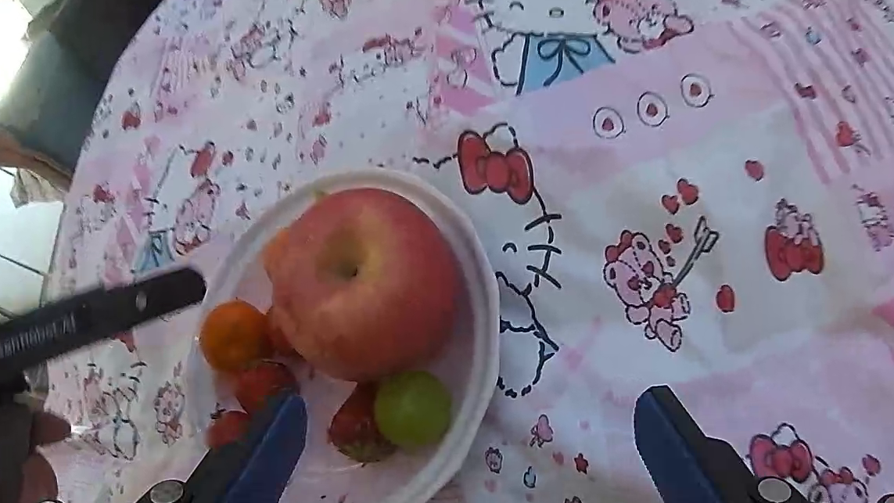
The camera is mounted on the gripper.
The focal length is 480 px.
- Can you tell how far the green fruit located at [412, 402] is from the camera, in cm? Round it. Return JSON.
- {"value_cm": 19}
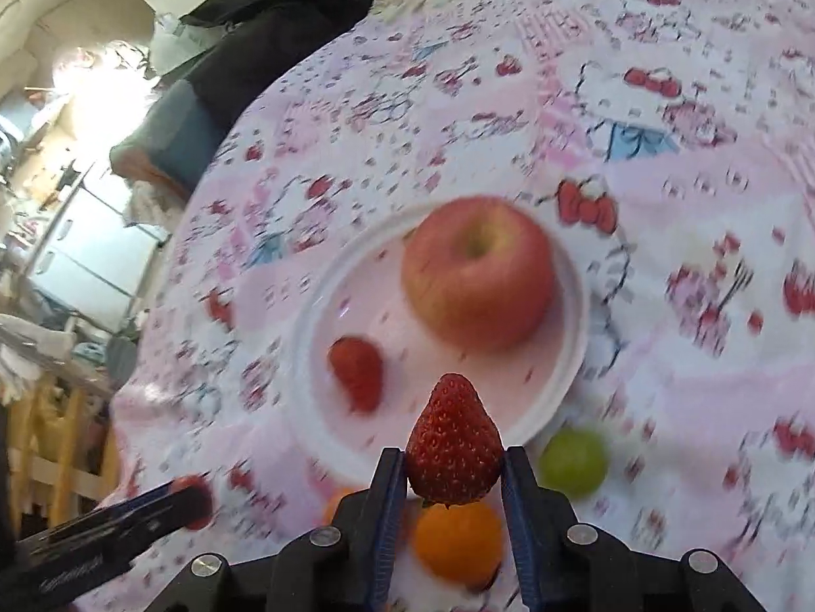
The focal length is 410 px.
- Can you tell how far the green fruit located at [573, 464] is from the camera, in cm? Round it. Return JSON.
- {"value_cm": 17}
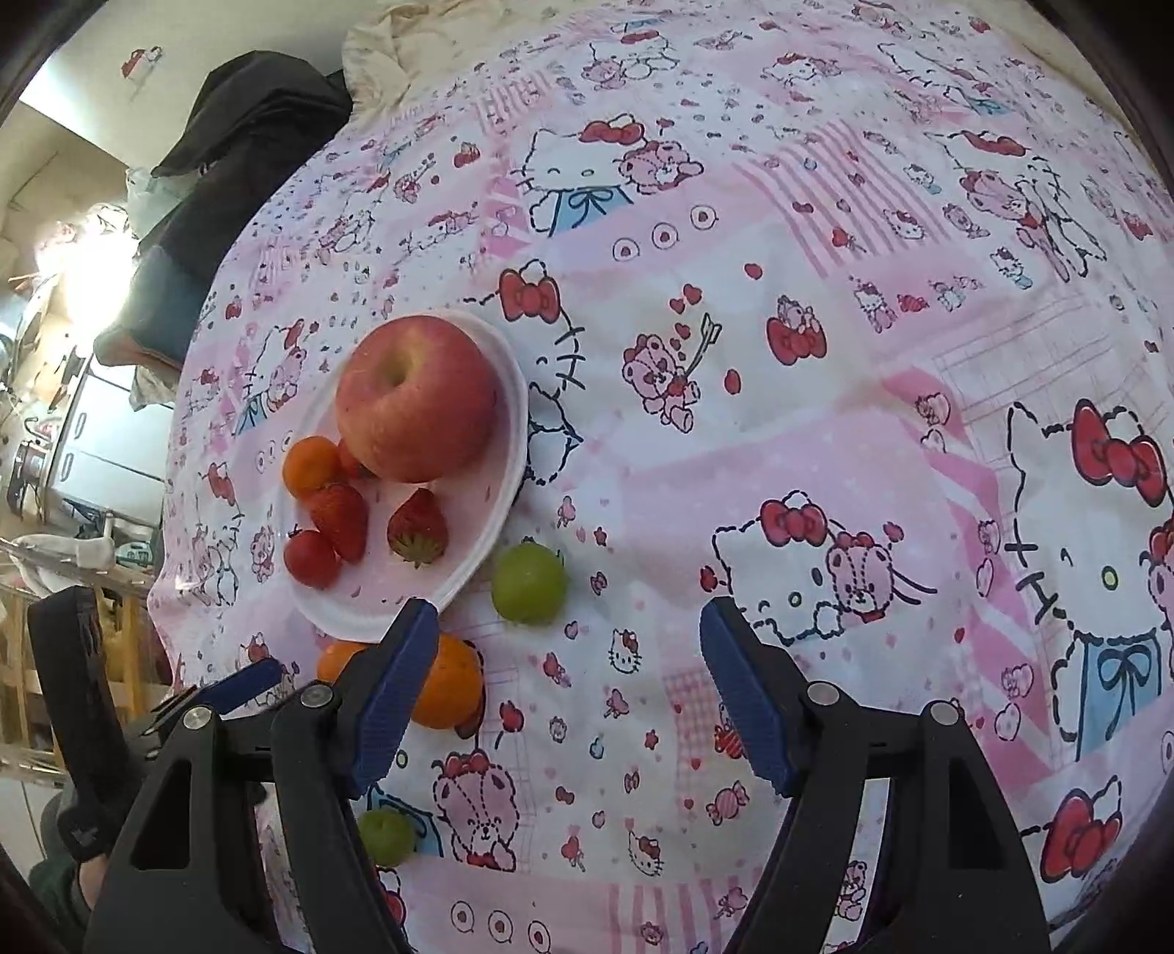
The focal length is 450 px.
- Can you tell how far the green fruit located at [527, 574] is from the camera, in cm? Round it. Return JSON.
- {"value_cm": 18}
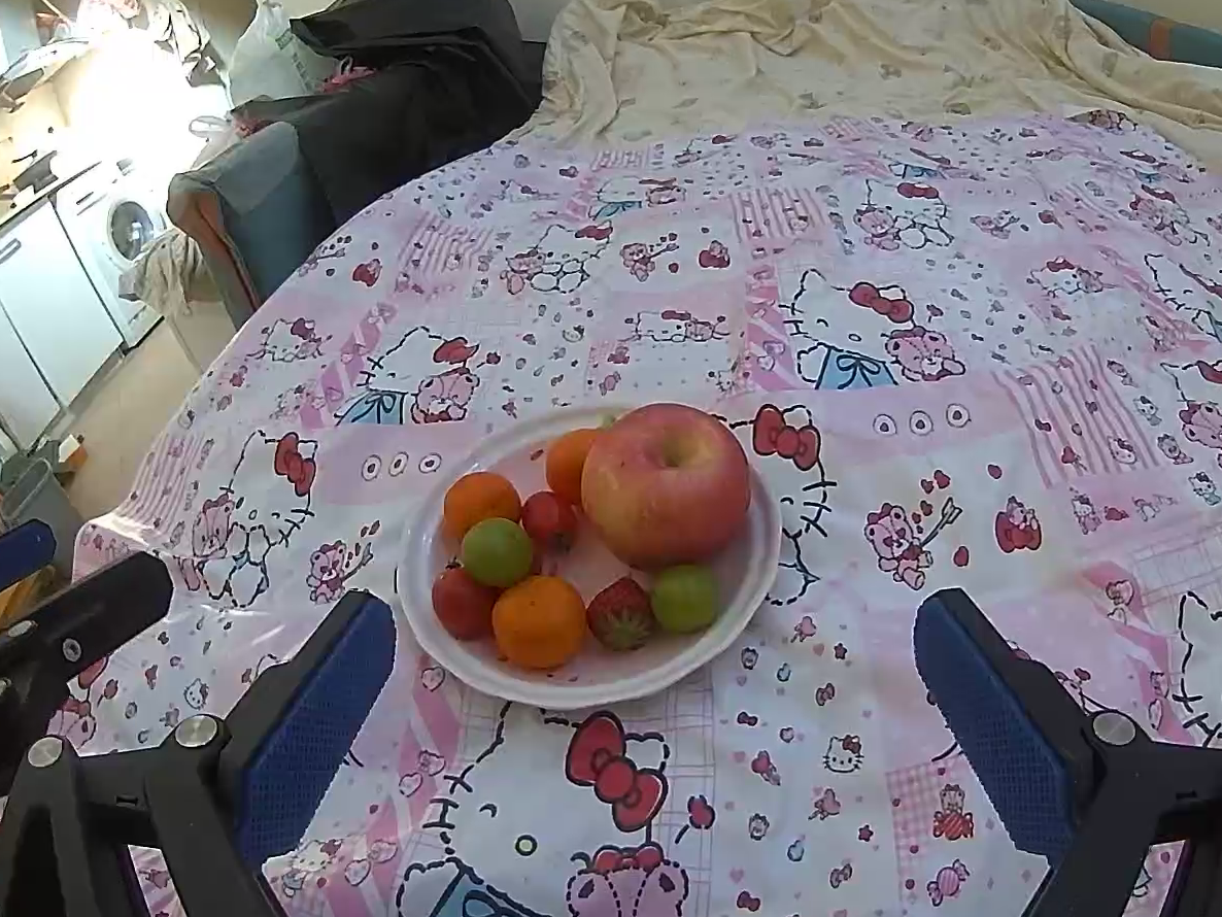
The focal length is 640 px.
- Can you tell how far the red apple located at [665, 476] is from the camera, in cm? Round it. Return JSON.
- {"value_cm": 28}
